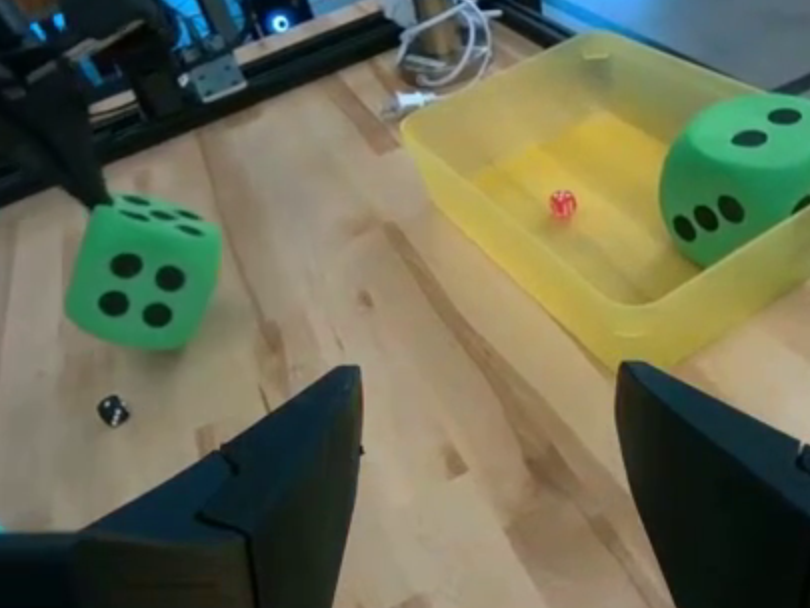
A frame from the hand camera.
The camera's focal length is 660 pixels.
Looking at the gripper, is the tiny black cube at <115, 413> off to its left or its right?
left
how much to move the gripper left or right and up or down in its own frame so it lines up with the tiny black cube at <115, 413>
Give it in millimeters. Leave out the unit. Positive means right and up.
(-215, -155)
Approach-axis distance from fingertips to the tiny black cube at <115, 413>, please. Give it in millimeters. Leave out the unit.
253
